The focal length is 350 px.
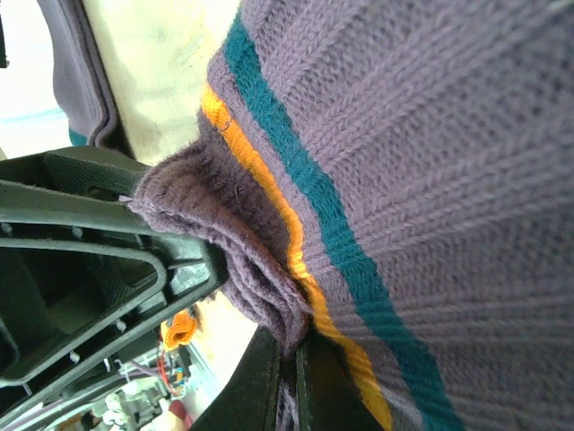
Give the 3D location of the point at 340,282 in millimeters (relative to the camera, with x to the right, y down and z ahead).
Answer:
(11, 14, 72)

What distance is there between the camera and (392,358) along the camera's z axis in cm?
7.1

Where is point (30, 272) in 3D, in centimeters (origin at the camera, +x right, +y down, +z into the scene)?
(-7.3, 1.7, 10.0)

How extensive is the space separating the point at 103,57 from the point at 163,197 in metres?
0.186

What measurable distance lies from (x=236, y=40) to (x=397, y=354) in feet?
0.227

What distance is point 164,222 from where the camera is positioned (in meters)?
0.082

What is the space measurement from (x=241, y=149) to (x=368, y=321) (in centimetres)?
4.7

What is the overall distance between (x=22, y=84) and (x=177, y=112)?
623 millimetres

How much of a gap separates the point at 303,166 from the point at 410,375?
0.046m

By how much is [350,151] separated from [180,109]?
91 millimetres

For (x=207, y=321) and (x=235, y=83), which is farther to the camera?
(x=207, y=321)

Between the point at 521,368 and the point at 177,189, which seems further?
the point at 177,189

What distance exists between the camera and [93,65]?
225 mm

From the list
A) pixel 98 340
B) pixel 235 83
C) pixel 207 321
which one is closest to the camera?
pixel 235 83

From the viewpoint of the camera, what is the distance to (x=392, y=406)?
0.245 feet

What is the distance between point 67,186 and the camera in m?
0.125

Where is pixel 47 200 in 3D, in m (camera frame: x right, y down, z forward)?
(-0.056, -0.003, 0.082)

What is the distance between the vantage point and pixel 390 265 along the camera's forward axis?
62 mm

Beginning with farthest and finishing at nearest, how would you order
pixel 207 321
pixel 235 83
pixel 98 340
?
pixel 207 321, pixel 98 340, pixel 235 83

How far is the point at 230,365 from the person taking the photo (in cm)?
22.4

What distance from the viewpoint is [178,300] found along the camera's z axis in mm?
93

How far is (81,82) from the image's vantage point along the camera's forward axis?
0.250 m

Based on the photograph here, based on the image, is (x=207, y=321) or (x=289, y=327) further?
(x=207, y=321)
